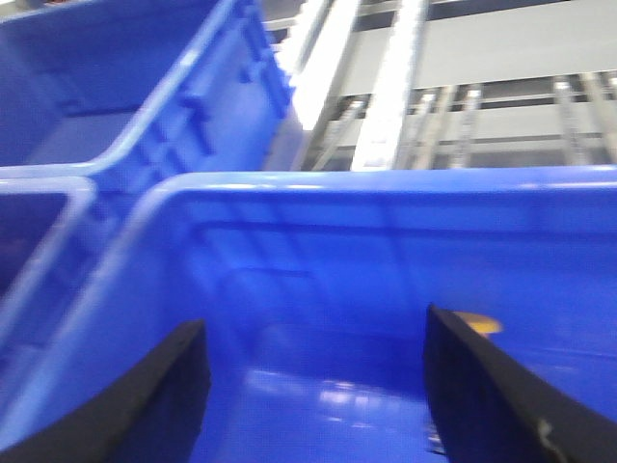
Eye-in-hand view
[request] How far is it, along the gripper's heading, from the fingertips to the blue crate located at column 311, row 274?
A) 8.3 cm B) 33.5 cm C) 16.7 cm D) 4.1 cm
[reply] C
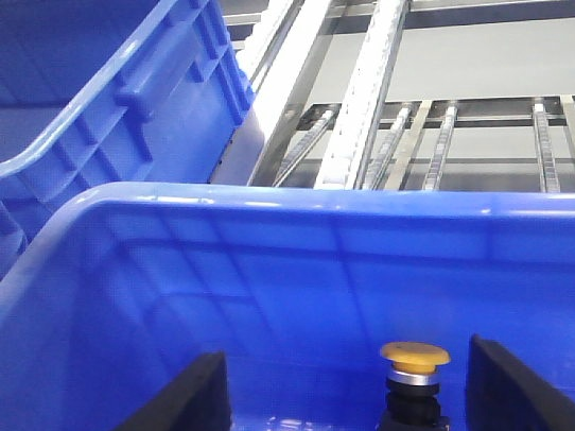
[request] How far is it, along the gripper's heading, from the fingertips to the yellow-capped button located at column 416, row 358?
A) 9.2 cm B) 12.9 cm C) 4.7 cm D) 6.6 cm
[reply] B
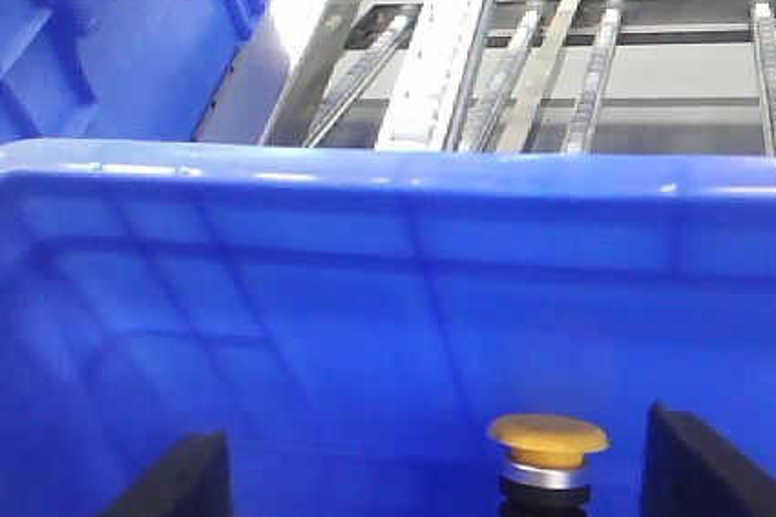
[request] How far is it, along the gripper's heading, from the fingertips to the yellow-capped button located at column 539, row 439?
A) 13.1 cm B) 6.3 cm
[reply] A
